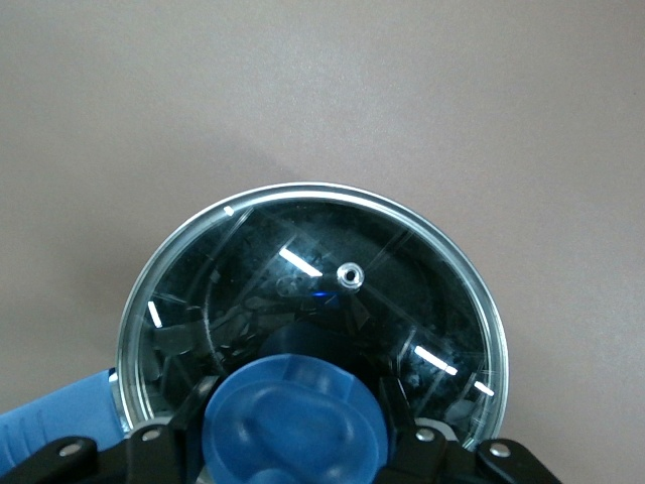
<question>i need the depth for the spot at (41, 185)</question>
<answer>approx. 25.7cm</answer>
<question>How far does the camera sit from the spot at (382, 82)?</question>
<answer>approx. 24.0cm</answer>
<question>What's the camera depth reading for the spot at (403, 452)?</question>
<answer>approx. 10.4cm</answer>
<question>Find the distance between the spot at (548, 268) and the camera.</question>
<answer>approx. 24.9cm</answer>
<question>What distance separates the spot at (450, 305) from the camera?</question>
<answer>approx. 17.3cm</answer>
<question>What's the 3D distance the spot at (450, 305) to the spot at (403, 452)?</question>
<answer>approx. 8.2cm</answer>
